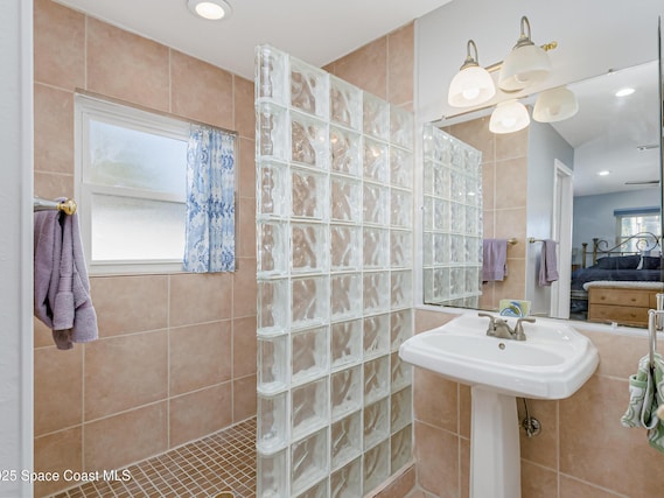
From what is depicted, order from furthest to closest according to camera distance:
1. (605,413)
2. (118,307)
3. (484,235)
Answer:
(118,307) > (484,235) > (605,413)

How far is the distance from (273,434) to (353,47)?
210cm

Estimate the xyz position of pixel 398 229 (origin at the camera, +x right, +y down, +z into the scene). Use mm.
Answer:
(344, -103, 1722)

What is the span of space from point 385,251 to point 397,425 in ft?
2.92

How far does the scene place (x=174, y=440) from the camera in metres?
2.10

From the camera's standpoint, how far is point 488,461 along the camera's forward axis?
1.20m

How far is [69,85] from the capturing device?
5.79 feet

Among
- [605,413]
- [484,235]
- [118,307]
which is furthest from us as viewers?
[118,307]

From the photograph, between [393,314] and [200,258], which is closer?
[393,314]

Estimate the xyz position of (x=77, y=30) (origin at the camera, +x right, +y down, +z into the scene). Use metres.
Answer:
(-1.28, -1.11, 1.77)

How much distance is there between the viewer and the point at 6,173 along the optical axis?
1.70 feet

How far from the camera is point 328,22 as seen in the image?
1.83m

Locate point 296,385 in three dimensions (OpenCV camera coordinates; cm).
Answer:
(-13, 51, 126)

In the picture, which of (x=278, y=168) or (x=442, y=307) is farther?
(x=442, y=307)

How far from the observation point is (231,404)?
2.36 meters

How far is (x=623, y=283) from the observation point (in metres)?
1.20

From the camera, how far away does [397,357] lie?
5.67 ft

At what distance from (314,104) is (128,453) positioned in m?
2.09

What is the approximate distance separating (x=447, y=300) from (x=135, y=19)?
2200 millimetres

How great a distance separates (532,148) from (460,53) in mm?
610

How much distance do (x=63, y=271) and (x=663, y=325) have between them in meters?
1.89

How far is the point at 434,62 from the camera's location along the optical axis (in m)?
1.71

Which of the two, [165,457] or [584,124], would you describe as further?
[165,457]
